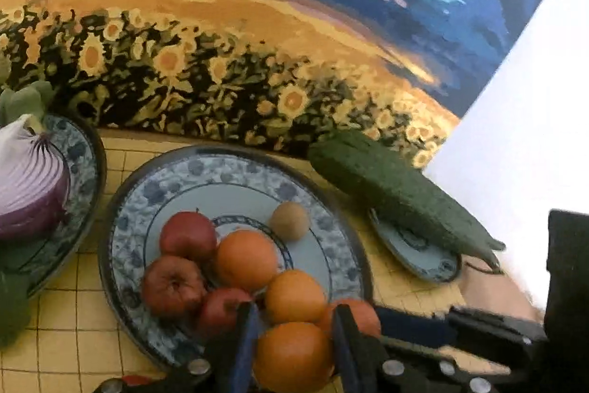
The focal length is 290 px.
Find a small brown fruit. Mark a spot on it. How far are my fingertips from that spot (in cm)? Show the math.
Where the fingertips would meet: at (291, 311), depth ≈ 13.1 cm
Small brown fruit: at (289, 220), depth ≈ 19.3 cm
Forward = object depth - fingertip depth = 19.3 - 13.1 = 6.2 cm
Right of the fingertips ≈ -0.2 cm
Down from the fingertips ≈ -4.5 cm
Total distance = sqrt(forward^2 + right^2 + down^2) = sqrt(6.2^2 + (-0.2)^2 + (-4.5)^2) = 7.7 cm
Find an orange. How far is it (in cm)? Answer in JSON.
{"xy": [293, 357], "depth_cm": 10.7}
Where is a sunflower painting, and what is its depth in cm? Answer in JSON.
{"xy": [209, 31], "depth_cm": 16.7}
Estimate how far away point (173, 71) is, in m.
0.18
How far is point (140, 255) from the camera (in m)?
0.15
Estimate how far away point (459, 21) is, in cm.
19.3
